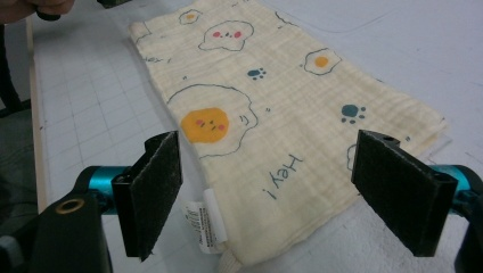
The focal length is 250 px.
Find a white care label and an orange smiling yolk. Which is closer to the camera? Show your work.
White care label: at (205, 221), depth ≈ 13.9 cm
Orange smiling yolk: at (205, 122), depth ≈ 17.9 cm
Depths: 13.9 < 17.9
Closer to the camera: white care label
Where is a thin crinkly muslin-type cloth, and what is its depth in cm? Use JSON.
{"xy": [272, 102], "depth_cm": 19.0}
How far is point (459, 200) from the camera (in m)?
0.066
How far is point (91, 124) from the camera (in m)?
0.205
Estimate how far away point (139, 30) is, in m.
0.282
